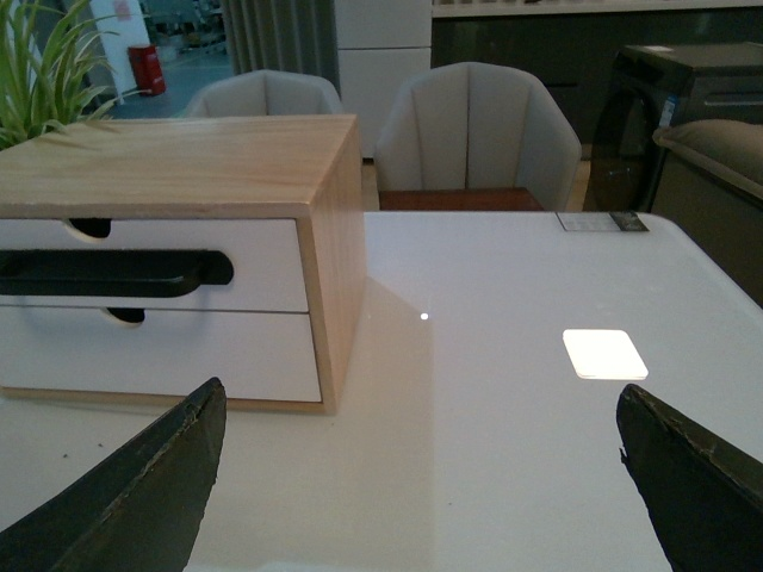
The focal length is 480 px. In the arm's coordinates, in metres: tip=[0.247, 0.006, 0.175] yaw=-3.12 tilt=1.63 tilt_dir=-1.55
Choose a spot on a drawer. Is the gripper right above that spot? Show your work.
Drawer: at (258, 280)
Where the gripper would land: below the image
Gap right in the image: about -0.108 m
Gap up in the image: about 0.251 m
Image right, in the arm's axes = (cos(yaw), sin(yaw)) = (cos(-3.12), sin(-3.12)) = (-1.000, -0.022)
Image up, in the arm's axes = (-sin(yaw), cos(yaw)) = (0.022, -1.000)
Move = gap right * image right + gap up * image up = -0.108 * (-1.000, -0.022) + 0.251 * (0.022, -1.000) = (0.114, -0.249) m
Goal = tip + move = (0.247, 0.006) + (0.114, -0.249) = (0.361, -0.243) m
Length of the move = sqrt(0.114^2 + (-0.249)^2) = 0.274 m
Lined up (within 0.02 m)? 0.274 >= 0.02, so no
